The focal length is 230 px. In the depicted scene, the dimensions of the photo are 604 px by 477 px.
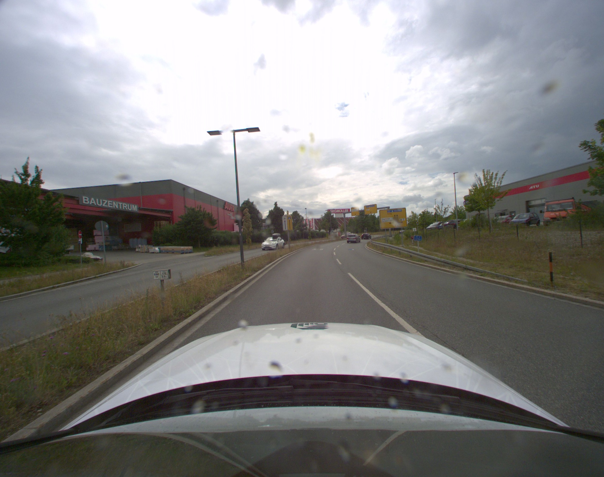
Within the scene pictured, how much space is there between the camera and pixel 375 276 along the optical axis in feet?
28.5

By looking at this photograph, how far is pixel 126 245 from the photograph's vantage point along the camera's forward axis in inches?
1449

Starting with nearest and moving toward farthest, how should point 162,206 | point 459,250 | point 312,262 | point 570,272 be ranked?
point 570,272 < point 312,262 < point 459,250 < point 162,206

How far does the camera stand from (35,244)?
14.7m

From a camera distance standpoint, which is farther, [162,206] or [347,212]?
[347,212]

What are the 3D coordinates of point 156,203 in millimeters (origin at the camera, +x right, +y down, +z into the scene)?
(-25110, -5623, 37905)

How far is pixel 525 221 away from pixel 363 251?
16.7 meters

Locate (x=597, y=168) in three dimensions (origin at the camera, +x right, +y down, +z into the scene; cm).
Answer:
(1662, -384, 1288)

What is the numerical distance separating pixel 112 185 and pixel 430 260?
159 ft

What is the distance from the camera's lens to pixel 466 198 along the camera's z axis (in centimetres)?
2511

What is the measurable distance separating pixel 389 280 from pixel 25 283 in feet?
43.5

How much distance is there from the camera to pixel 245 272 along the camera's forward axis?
993 centimetres

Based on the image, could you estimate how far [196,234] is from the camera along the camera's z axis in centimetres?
3139

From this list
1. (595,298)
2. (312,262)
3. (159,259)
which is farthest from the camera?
(159,259)

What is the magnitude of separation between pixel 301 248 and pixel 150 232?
27850 mm

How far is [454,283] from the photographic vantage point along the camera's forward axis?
7.03 metres

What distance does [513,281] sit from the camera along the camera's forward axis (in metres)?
6.68

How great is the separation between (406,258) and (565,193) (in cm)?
3504

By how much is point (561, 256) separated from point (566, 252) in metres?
0.47

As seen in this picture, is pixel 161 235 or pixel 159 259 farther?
pixel 161 235

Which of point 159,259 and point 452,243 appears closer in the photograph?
point 452,243

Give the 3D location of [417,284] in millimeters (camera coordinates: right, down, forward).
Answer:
(3441, 1442, 6985)

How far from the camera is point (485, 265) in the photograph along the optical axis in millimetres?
9539
